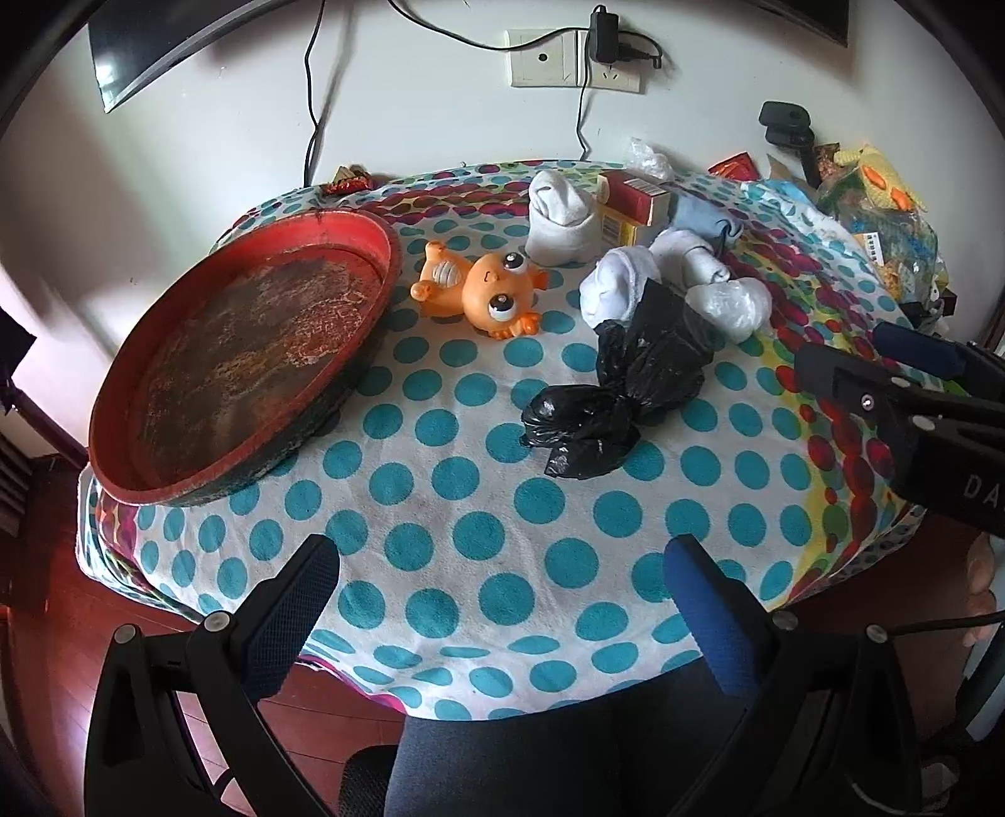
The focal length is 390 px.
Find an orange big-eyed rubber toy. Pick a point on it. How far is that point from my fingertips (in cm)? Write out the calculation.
Where the fingertips would meet: at (500, 528), depth ≈ 13.1 cm
Orange big-eyed rubber toy: at (490, 290), depth ≈ 21.9 cm
Forward = object depth - fingertip depth = 21.9 - 13.1 = 8.8 cm
Right of the fingertips ≈ -0.6 cm
Down from the fingertips ≈ -11.6 cm
Straight-line distance = √(forward² + right² + down²) = √(8.8² + (-0.6)² + (-11.6)²) = 14.6 cm
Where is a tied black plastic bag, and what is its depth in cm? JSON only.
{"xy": [651, 364], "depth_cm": 18.1}
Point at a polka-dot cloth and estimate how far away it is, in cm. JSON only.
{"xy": [497, 588], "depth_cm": 16.3}
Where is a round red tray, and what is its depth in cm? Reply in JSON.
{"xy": [249, 352], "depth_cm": 26.1}
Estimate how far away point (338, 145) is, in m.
0.379
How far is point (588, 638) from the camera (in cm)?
15.6
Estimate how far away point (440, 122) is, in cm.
37.6
